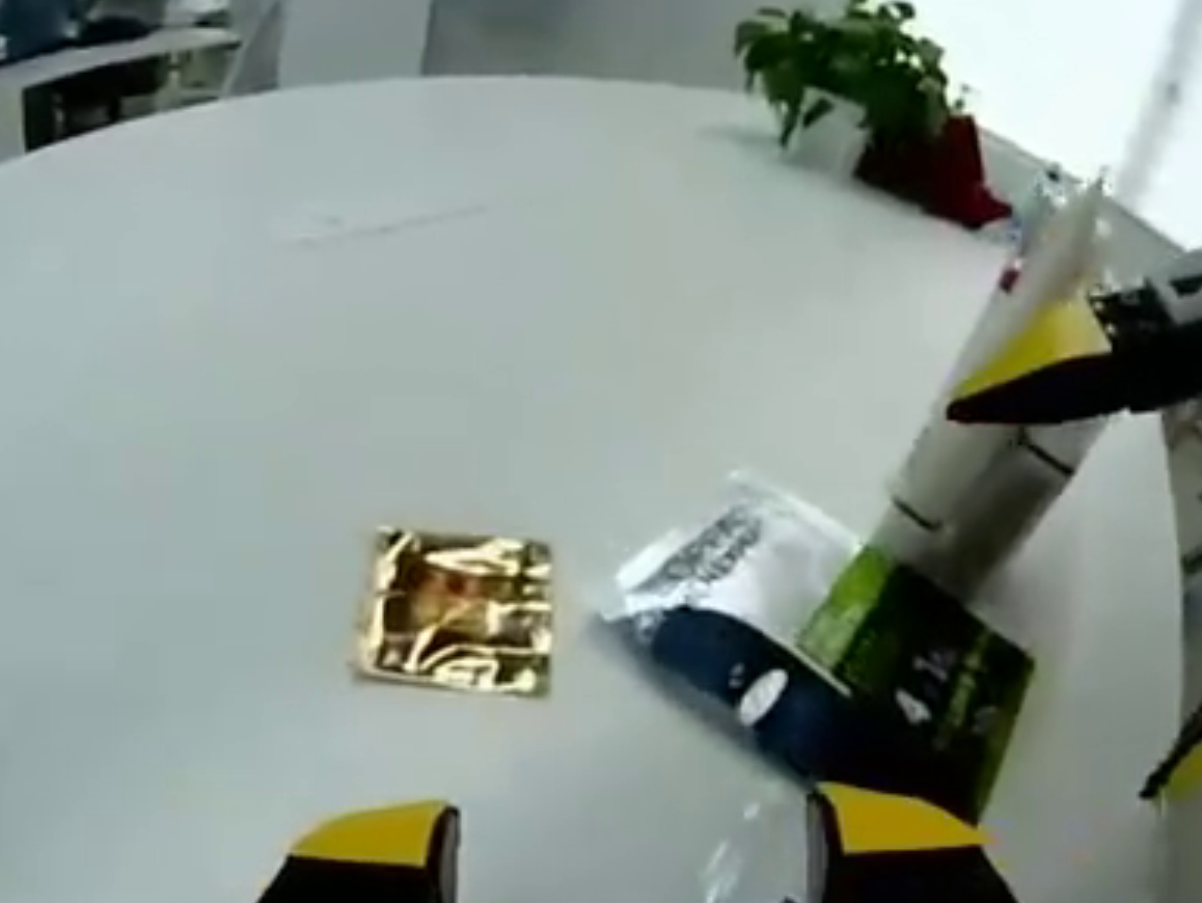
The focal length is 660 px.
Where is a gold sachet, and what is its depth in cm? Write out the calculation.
Position in the image: (459, 611)
Edge pixels: (366, 601), (552, 621)
Apparent span = sqrt((552 - 366)**2 + (621 - 601)**2) = 187 px
True span ~ 6.2 cm
Distance = focal length * true span / apparent span = 660 * 6.2 / 187 = 21.9 cm
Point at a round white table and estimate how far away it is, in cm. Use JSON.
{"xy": [85, 434], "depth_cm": 21.9}
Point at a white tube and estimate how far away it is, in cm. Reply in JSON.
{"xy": [982, 471], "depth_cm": 22.9}
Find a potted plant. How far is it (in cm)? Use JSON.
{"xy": [864, 76], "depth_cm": 79.0}
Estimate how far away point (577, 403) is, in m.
0.31
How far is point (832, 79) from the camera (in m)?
0.82
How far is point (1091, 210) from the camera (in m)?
0.15
